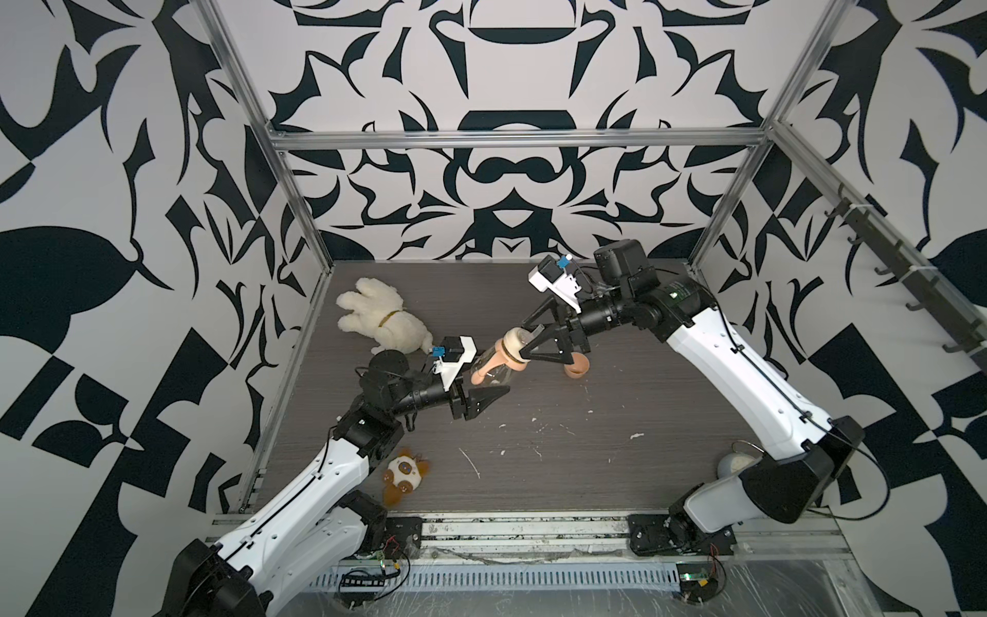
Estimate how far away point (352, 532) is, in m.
0.609
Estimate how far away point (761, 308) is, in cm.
97.4
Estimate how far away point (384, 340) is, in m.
0.949
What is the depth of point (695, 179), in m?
1.059
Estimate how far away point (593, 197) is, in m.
1.101
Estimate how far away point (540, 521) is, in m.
0.782
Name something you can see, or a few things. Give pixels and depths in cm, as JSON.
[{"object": "white perforated cable duct", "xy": [543, 577], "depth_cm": 71.9}, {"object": "small brown white plush toy", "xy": [404, 474], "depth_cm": 80.5}]
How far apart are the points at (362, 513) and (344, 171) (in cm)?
81.2
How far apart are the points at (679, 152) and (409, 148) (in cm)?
68.7
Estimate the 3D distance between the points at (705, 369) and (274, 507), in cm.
54.9
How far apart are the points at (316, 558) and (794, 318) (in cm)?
102.9
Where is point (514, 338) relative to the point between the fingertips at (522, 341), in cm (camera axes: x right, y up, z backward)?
-1.3, 0.6, 0.9
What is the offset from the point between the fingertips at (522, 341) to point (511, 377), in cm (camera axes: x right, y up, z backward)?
-1.7, -6.3, -2.1
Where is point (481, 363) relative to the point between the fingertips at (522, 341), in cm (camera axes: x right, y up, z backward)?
-6.8, -4.7, -6.8
